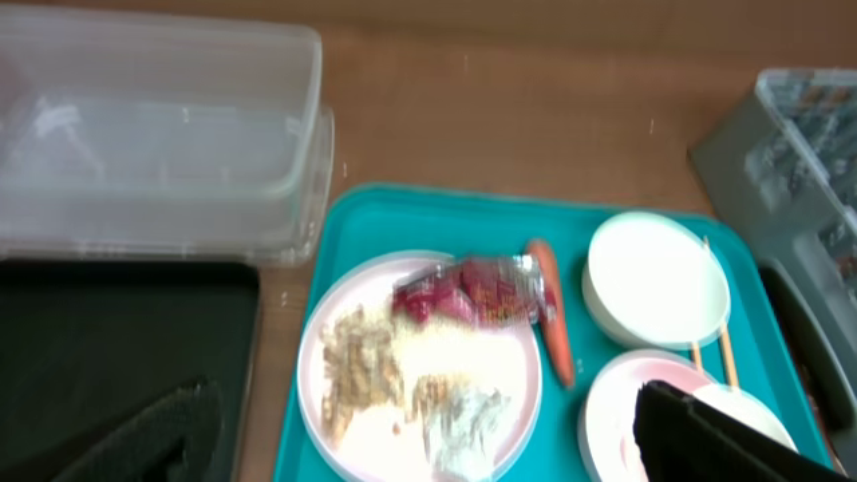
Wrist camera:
* **the teal tray near (388, 218) to the carrot near (555, 332) straight line:** 182mm
* **nearest to cam (the bowl near (656, 287)|the plate near (376, 454)):** The plate
